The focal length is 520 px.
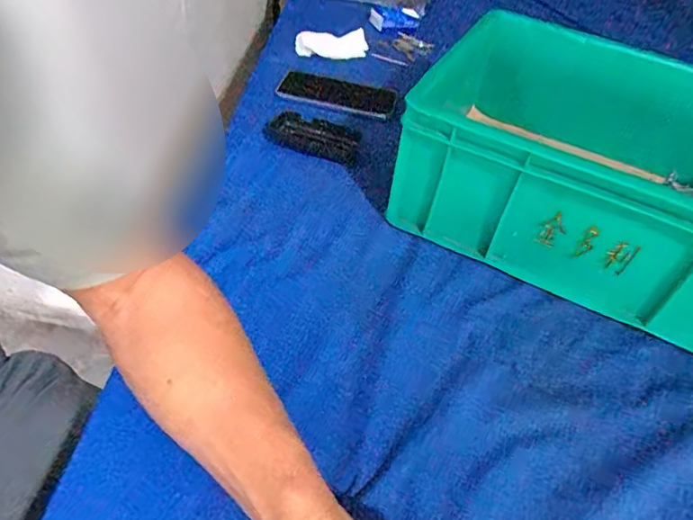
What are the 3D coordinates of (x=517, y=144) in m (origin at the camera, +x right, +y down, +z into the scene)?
(0.142, -0.096, 0.429)

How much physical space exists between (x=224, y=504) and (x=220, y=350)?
0.328 ft

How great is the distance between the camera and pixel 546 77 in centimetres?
80.6

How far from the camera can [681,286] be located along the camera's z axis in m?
0.446

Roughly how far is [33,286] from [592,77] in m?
1.230

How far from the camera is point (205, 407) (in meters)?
0.335

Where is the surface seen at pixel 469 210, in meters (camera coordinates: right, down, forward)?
(0.121, -0.049, 0.510)

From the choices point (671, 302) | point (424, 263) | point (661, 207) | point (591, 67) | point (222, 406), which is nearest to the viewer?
point (222, 406)

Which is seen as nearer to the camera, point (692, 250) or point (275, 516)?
point (275, 516)

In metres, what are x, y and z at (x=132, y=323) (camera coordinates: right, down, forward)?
(-0.148, 0.044, 0.361)

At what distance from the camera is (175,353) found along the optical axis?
34.6 cm

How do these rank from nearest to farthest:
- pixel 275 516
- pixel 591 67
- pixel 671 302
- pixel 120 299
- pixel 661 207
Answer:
1. pixel 275 516
2. pixel 120 299
3. pixel 661 207
4. pixel 671 302
5. pixel 591 67

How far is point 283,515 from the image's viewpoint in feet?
0.958

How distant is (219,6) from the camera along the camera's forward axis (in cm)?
150.3

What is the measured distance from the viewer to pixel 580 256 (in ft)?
1.572

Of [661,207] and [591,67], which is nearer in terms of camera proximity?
[661,207]

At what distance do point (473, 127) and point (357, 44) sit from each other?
479 mm

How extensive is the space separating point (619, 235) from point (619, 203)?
0.035 m

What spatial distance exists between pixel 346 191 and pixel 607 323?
31.0 centimetres

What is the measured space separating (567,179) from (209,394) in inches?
12.79

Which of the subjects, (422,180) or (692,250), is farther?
(422,180)

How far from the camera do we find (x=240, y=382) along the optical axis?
0.335 metres

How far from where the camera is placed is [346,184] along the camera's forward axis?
0.616 m
